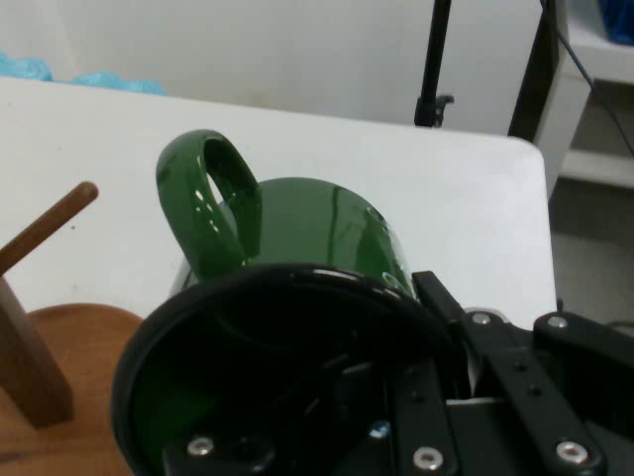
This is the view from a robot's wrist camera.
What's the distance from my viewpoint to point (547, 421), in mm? 100 mm
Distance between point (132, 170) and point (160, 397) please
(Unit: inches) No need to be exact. 17 in
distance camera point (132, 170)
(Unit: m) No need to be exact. 0.54 m
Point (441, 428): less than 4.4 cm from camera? no
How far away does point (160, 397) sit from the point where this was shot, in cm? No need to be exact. 14 cm
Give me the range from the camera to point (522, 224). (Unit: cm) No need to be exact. 50 cm
